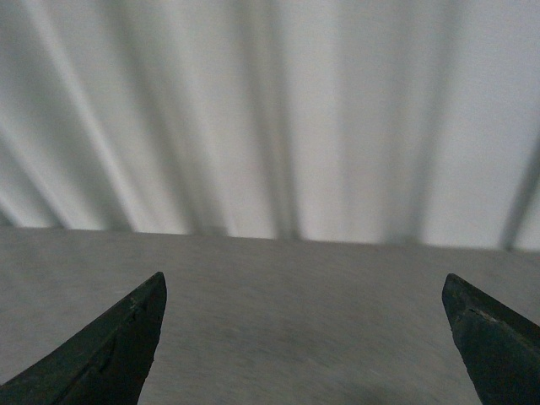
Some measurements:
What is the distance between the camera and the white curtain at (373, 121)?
~43.4 cm.
